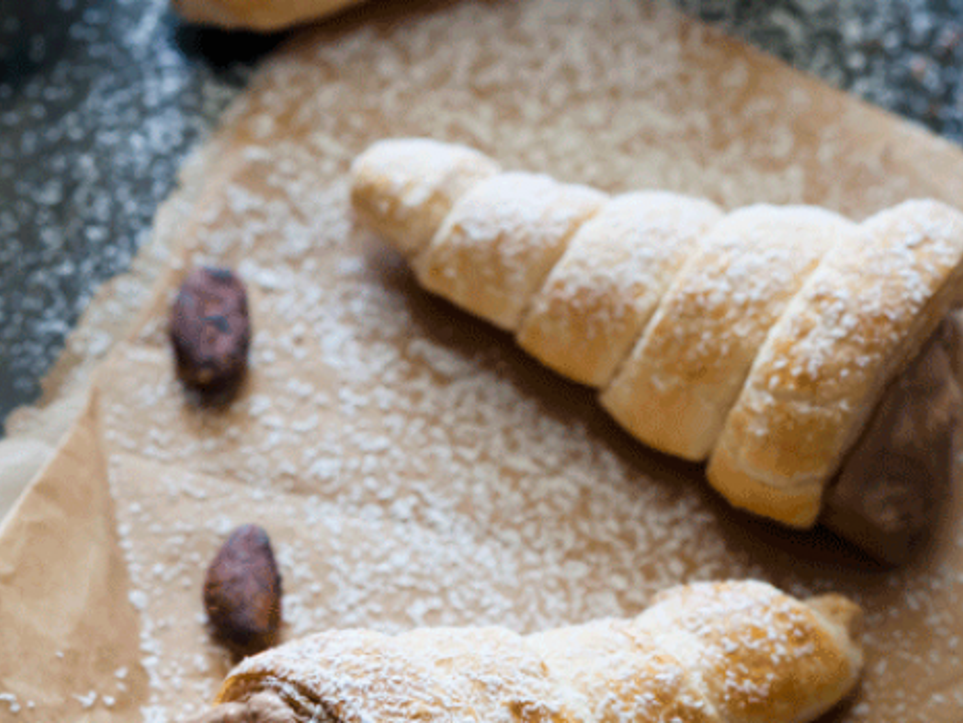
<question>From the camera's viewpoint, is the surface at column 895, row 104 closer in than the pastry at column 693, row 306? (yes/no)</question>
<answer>no</answer>
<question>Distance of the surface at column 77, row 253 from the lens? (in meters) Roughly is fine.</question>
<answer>0.30</answer>
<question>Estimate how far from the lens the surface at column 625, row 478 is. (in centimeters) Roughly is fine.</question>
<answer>29</answer>
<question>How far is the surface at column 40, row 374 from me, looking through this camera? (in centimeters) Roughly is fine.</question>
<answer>29</answer>
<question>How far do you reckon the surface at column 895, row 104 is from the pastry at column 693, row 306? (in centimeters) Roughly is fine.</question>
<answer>8</answer>
